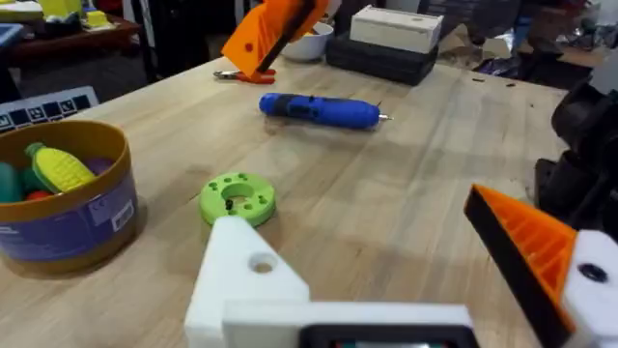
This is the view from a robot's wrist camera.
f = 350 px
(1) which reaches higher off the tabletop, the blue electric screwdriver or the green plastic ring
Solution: The blue electric screwdriver
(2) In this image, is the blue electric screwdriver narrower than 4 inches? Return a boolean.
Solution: True
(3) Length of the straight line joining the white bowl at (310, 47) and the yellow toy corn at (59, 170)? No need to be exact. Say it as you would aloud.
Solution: Twenty-five inches
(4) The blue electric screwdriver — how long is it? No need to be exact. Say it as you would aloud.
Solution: Nine inches
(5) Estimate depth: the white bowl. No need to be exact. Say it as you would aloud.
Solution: Thirty-two inches
